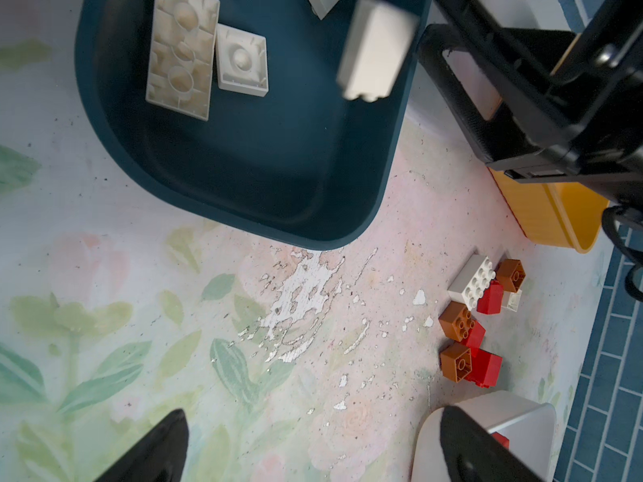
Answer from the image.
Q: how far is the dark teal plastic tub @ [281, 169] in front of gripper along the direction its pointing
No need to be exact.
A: 15 centimeters
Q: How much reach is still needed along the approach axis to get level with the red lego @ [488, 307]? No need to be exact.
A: 23 centimeters
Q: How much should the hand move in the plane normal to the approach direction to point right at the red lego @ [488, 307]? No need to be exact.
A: right: 23 centimeters, then down: 13 centimeters
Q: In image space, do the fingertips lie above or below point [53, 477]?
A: above
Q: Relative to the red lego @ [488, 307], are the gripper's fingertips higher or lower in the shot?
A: lower
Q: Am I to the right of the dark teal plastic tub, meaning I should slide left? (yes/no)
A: yes
